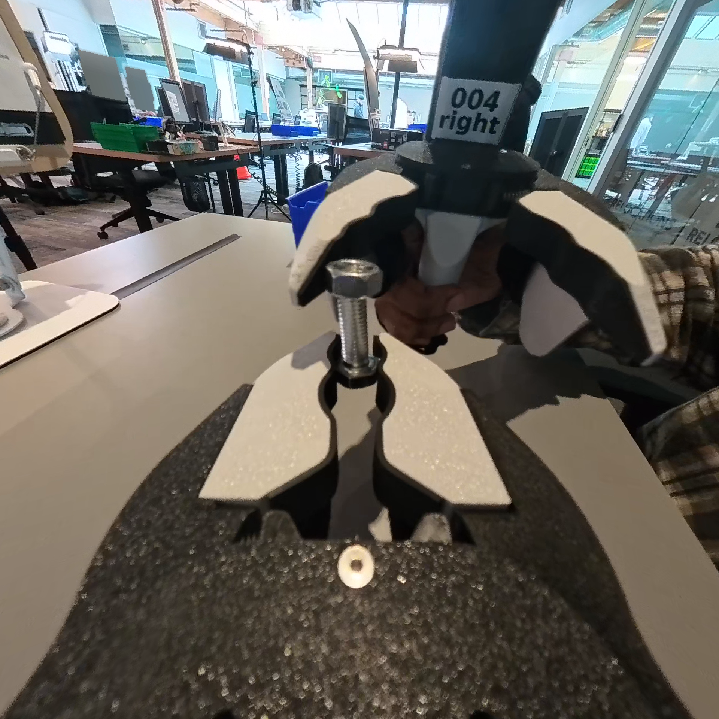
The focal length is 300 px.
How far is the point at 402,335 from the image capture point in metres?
0.208

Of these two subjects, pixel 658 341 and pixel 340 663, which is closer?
pixel 340 663

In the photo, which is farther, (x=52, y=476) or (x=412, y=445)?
(x=52, y=476)

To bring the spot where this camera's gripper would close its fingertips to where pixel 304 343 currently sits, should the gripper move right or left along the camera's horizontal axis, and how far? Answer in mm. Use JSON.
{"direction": "left", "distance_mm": 62}

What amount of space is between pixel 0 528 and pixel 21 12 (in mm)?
7957

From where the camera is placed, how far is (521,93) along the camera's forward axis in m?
0.150

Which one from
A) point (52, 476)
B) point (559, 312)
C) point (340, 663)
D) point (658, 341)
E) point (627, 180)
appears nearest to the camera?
point (340, 663)

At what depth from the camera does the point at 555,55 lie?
4.710m

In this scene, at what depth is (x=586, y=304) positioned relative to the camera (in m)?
0.103

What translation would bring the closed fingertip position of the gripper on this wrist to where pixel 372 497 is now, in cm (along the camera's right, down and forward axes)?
(1.0, 10.4, 6.2)

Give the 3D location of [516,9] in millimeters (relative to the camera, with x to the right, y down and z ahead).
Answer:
(64, -143, 123)

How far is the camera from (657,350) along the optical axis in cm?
8.3

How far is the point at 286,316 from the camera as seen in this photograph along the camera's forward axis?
387mm

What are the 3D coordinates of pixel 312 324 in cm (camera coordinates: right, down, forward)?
(-5.8, -4.4, 37.6)

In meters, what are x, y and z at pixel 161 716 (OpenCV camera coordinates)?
(-0.024, 0.042, 0.036)

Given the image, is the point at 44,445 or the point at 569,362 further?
the point at 569,362

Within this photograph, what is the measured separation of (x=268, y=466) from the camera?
69 millimetres

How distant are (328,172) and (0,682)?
5711 millimetres

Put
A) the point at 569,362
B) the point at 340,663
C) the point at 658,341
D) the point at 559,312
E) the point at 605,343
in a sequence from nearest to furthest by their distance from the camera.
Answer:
the point at 340,663 < the point at 658,341 < the point at 559,312 < the point at 605,343 < the point at 569,362

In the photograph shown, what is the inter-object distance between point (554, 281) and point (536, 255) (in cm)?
1.8

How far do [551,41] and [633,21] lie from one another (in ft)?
6.525

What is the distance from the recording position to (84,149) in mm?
1836

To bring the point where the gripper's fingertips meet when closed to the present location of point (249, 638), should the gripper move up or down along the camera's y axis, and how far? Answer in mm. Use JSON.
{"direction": "down", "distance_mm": 48}

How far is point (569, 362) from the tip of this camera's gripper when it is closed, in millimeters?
317

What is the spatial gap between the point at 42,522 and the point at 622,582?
34.2 cm

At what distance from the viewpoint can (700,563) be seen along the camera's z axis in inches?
7.33

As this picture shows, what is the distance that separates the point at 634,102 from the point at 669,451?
431.9 centimetres
